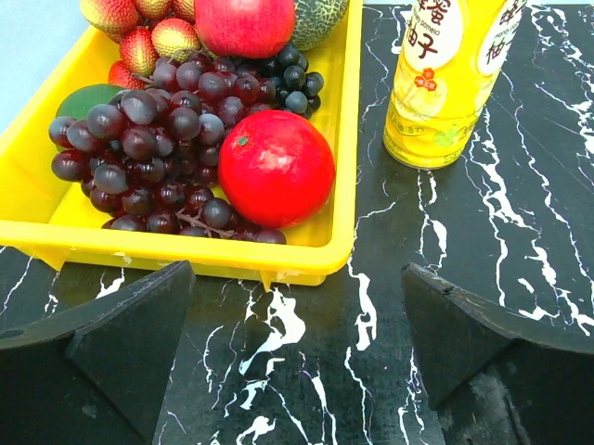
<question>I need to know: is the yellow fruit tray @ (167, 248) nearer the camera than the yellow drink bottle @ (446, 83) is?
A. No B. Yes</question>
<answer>B</answer>
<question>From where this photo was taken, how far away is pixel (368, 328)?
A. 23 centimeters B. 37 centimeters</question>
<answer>A</answer>
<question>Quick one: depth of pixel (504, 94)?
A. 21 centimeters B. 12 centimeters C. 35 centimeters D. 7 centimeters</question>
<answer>C</answer>
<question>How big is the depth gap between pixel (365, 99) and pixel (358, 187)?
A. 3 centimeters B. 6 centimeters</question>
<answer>B</answer>
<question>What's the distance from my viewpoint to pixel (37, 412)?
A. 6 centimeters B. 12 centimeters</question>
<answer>A</answer>
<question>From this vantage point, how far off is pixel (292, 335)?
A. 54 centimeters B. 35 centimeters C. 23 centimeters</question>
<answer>C</answer>
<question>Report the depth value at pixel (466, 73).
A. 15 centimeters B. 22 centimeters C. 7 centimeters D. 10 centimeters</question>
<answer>B</answer>
